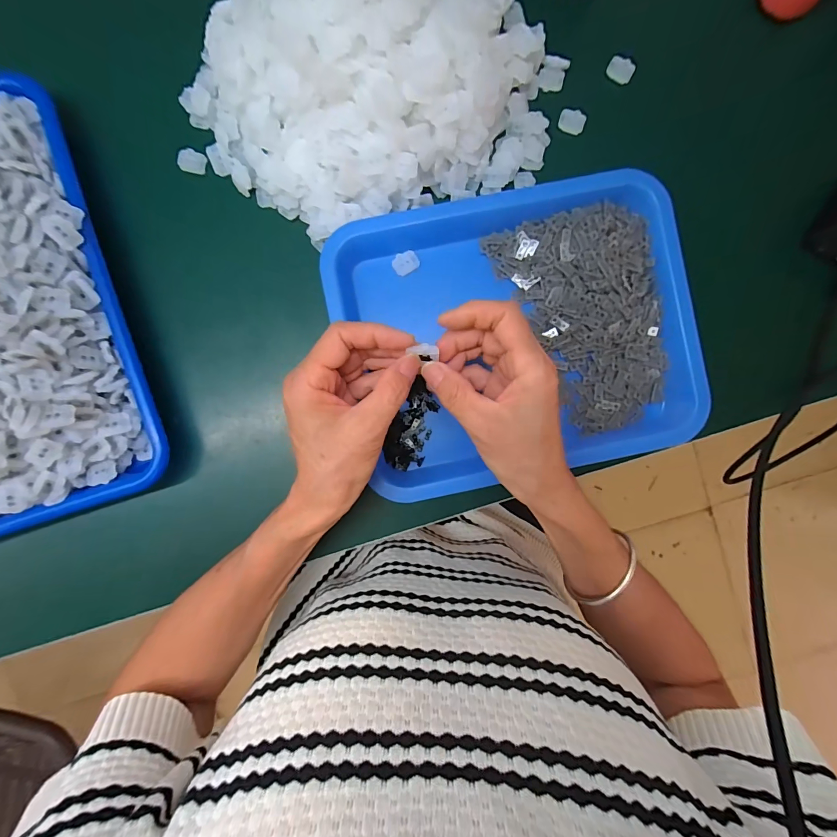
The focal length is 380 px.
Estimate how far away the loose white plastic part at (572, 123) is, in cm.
32.6
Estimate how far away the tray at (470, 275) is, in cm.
31.6
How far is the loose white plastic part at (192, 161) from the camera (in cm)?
31.4
